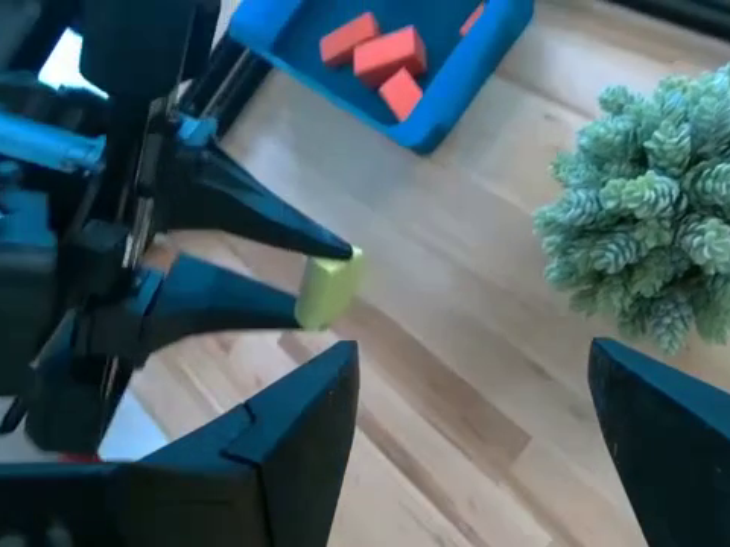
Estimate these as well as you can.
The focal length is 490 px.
A scan reads the image's pixels row by row starting from the top. Which does it reach first, the solid red cube at (x=400, y=91) or the yellow-green block at (x=333, y=275)?
A: the solid red cube
B: the yellow-green block

A: the solid red cube

For 'the gripper does not have the yellow-green block at (x=333, y=275) on its ___ side' to be accurate in the camera view, which word goes in the blank, right or left?
A: left
B: right

B: right

If someone said the yellow-green block at (x=333, y=275) is nearer the camera than the orange-red block at (x=394, y=52), would they be right or wrong?
A: right
B: wrong

A: right

